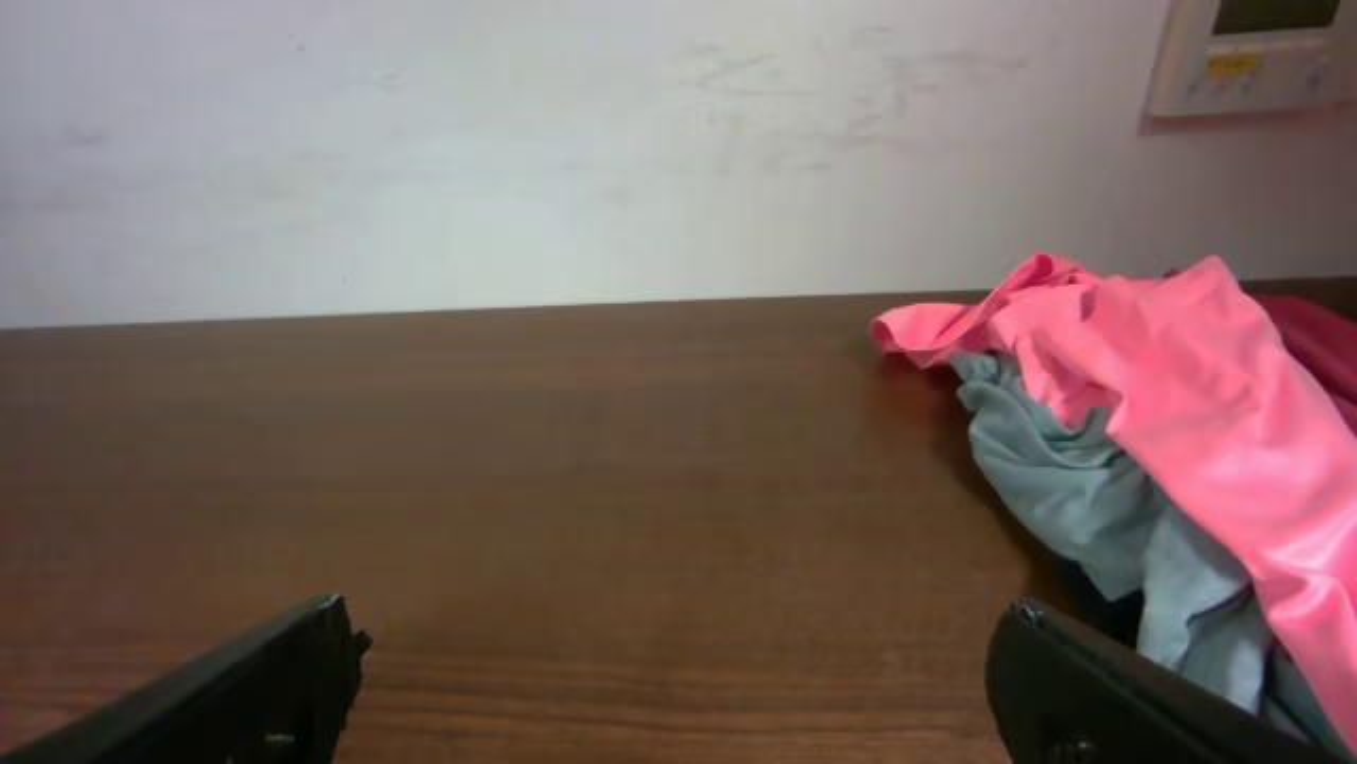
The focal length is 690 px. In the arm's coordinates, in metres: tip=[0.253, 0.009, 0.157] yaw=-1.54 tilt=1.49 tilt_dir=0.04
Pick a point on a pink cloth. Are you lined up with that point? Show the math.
Pink cloth: pixel (1156, 349)
Spot straight below the gripper: below the picture
Offset right in the picture ~ 0.245 m
Offset up in the picture ~ 0.256 m
Picture right, in the arm's axes = (cos(yaw), sin(yaw)) = (cos(-1.54), sin(-1.54)) = (0.031, -1.000)
Picture up, in the arm's axes = (-sin(yaw), cos(yaw)) = (1.000, 0.031)
Move = offset right * picture right + offset up * picture up = 0.245 * (0.031, -1.000) + 0.256 * (1.000, 0.031) = (0.264, -0.237) m
New position = tip + move = (0.253, 0.009) + (0.264, -0.237) = (0.517, -0.228) m
Distance to move = sqrt(0.264**2 + (-0.237)**2) = 0.355 m
Lined up (within 0.02 m)? 0.355 >= 0.02, so no
